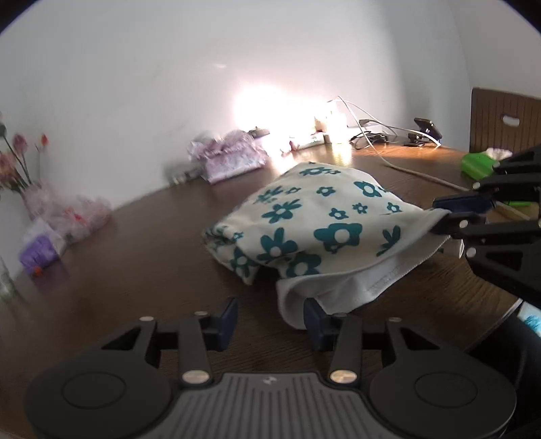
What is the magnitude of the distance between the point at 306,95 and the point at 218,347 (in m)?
0.878

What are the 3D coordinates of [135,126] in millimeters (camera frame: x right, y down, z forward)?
(-451, -393, 686)

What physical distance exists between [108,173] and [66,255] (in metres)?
0.364

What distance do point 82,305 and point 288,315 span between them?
29.5cm

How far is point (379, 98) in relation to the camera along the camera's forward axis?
80.0cm

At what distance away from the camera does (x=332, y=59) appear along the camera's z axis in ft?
2.317

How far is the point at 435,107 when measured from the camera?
837 millimetres

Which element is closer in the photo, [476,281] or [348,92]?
[476,281]

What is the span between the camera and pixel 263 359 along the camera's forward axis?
6.23 inches

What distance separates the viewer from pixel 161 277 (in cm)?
28.8

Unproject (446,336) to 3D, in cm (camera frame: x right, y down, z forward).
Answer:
(11.6, 6.1, 12.9)

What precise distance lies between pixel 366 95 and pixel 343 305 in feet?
3.030

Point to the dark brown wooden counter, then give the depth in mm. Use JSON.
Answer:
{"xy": [142, 256], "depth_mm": 354}

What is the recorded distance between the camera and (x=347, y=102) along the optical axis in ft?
2.603

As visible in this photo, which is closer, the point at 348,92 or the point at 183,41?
the point at 183,41

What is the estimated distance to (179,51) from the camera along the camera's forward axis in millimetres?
602

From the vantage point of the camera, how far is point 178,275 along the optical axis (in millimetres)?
281

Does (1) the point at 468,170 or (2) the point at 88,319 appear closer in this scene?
(2) the point at 88,319
